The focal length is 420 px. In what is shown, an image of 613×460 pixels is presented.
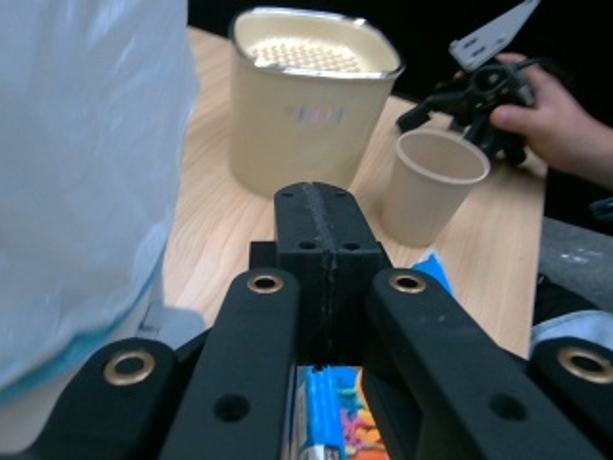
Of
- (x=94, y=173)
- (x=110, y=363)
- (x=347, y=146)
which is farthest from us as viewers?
(x=347, y=146)

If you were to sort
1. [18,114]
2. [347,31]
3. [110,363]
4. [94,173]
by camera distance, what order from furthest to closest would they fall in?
[347,31] → [94,173] → [18,114] → [110,363]

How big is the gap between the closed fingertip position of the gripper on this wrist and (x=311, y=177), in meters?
0.27

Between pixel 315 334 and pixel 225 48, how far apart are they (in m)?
0.64

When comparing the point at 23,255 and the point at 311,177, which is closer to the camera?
the point at 23,255

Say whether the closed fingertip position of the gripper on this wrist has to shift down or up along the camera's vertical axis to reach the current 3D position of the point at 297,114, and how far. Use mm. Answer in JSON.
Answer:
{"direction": "up", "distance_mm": 92}

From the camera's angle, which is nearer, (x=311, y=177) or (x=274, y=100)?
(x=274, y=100)

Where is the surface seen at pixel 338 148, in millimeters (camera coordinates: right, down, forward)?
(26, -70, 358)

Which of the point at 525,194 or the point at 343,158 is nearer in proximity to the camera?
the point at 343,158

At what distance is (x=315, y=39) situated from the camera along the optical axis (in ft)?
1.36

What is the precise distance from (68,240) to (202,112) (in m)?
0.41

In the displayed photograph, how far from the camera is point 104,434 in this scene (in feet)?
0.16

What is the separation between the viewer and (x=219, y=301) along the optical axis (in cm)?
30.1

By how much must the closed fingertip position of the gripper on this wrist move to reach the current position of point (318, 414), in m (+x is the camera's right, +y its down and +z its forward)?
(0.004, 0.101, 0.119)

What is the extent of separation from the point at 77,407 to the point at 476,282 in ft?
1.17

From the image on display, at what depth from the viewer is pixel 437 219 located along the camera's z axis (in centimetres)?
35.6

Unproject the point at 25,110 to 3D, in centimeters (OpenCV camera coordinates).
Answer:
(-5.7, -2.5, 8.1)

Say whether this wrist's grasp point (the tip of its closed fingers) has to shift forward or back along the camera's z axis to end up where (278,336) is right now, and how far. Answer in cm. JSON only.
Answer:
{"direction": "back", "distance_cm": 4.7}

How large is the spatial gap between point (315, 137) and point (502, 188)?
0.831 ft

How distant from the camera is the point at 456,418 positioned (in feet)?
0.17

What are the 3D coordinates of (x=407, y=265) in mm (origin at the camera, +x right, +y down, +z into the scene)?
(86, 31, 364)

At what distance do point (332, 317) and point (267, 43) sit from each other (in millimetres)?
368

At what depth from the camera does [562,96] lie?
1.385 ft

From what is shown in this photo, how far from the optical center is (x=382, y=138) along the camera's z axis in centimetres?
51.6

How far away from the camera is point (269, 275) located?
0.267 ft

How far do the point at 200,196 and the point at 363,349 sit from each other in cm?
31.4

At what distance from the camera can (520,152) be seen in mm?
484
